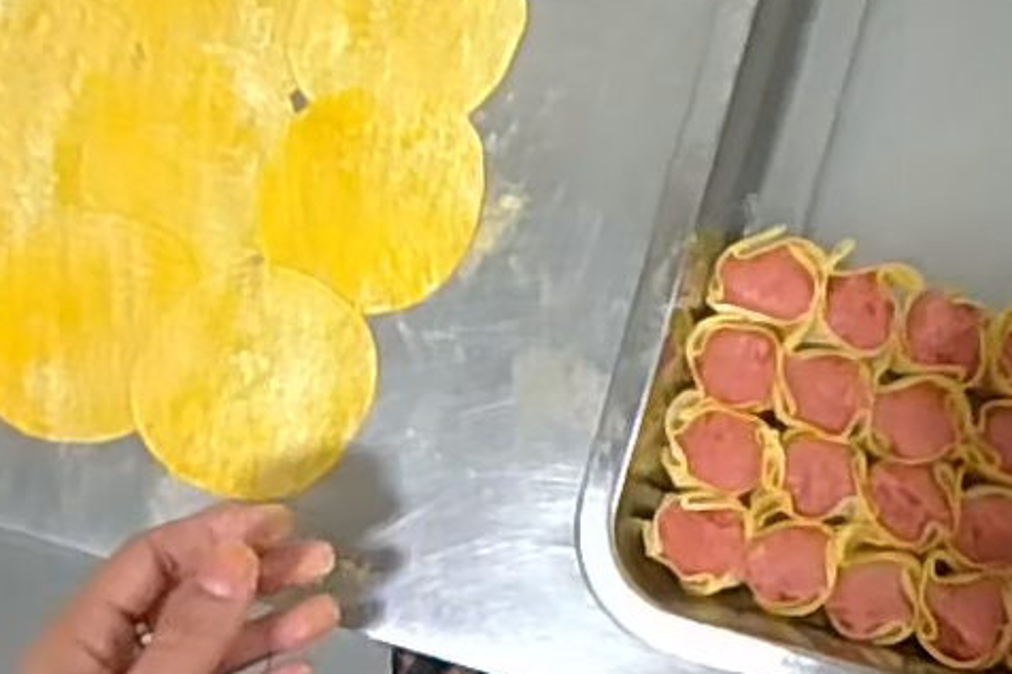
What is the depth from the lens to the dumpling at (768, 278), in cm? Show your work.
Edge pixels: (715, 262), (823, 289)
Physical size parallel to the image plane ≈ 3.8 cm
Size in the image = √((823 - 715)² + (289 - 262)²) = 111 px
Focal length ≈ 1370 px
Depth = focal length × physical size / size in the image = 1370 × 3.8 / 111 = 46.9 cm
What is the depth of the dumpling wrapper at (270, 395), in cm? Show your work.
Edge pixels: (133, 380), (376, 380)
Physical size parallel to the image plane ≈ 9.0 cm
Size in the image = 376 - 133 = 243 px
Depth = focal length × physical size / size in the image = 1370 × 9.0 / 243 = 50.7 cm
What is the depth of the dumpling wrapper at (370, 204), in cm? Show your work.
Edge pixels: (370, 96), (370, 318)
Physical size parallel to the image plane ≈ 8.2 cm
Size in the image = 318 - 96 = 222 px
Depth = focal length × physical size / size in the image = 1370 × 8.2 / 222 = 50.6 cm
